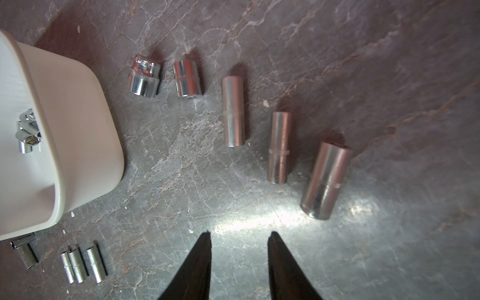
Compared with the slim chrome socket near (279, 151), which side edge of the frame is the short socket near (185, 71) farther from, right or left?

Right.

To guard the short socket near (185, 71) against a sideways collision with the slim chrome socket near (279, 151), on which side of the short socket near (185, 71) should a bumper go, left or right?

Right.

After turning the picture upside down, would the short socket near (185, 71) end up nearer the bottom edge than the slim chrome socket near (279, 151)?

Yes.

